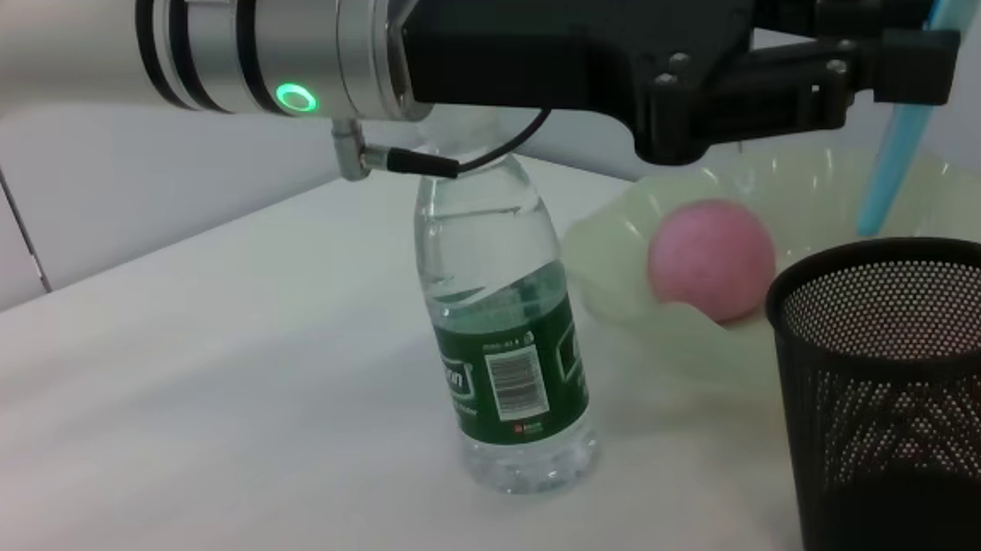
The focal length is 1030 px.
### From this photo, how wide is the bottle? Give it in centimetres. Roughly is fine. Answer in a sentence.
The width of the bottle is 6 cm.

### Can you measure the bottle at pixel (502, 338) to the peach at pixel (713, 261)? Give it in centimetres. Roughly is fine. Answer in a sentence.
A string stretched from the bottle to the peach would measure 15 cm.

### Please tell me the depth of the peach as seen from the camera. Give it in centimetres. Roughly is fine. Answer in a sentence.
From the viewpoint of this photo, the peach is 52 cm away.

